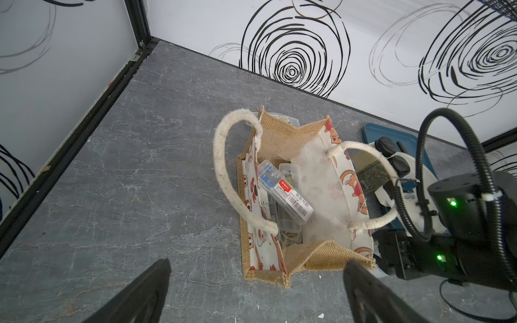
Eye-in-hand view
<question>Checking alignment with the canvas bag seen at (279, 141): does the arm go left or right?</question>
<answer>Right for the canvas bag seen at (279, 141).</answer>
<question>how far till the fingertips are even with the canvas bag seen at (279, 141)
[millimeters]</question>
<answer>That'd be 231 mm.</answer>
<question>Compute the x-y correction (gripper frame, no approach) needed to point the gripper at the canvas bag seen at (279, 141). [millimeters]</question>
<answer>You'd move 38 mm right and 22 mm down.</answer>
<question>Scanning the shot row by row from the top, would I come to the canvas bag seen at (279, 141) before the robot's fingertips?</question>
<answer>Yes.</answer>
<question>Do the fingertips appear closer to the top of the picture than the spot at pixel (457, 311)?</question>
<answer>Yes.</answer>
